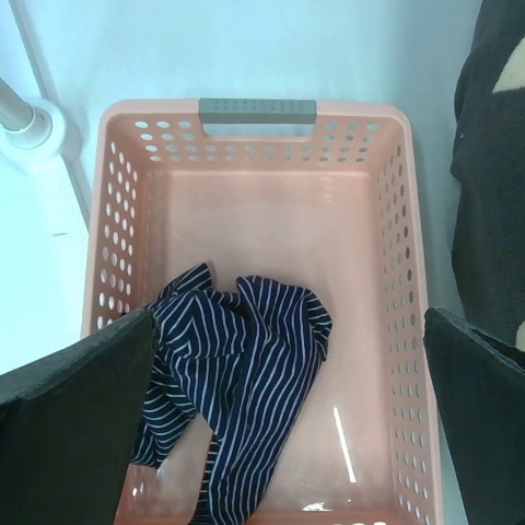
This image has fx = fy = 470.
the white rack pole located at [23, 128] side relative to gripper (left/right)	left
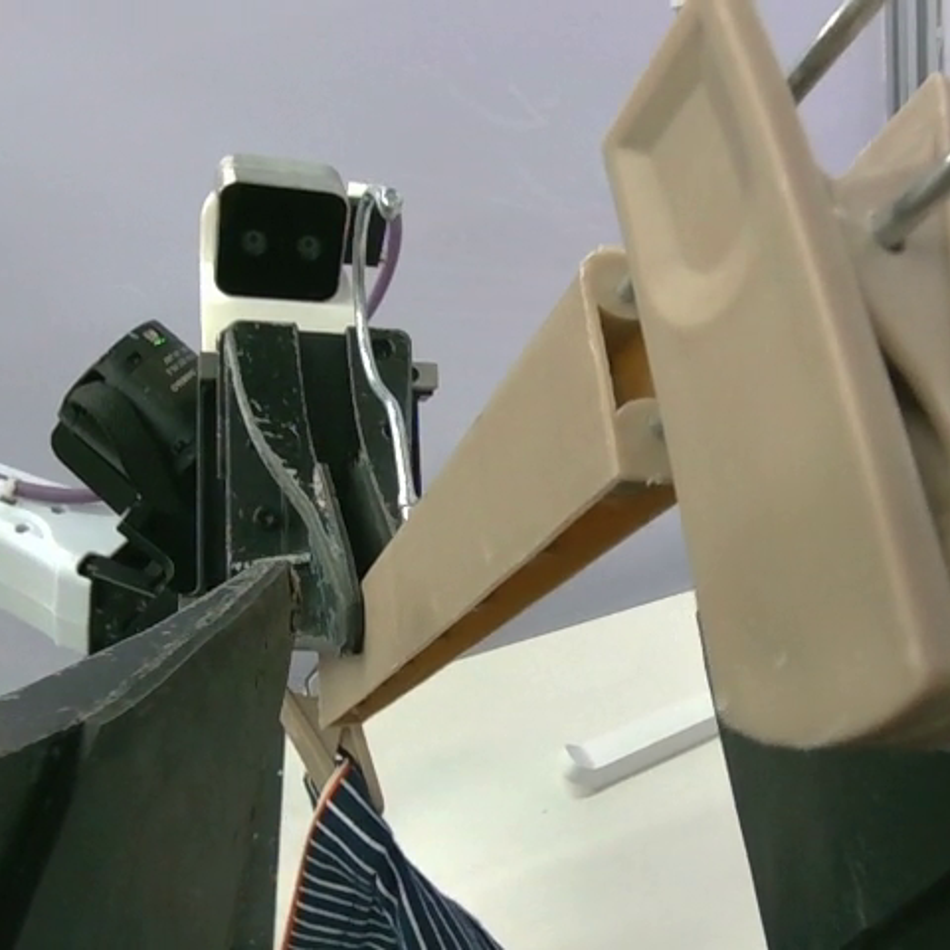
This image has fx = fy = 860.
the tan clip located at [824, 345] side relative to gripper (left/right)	right
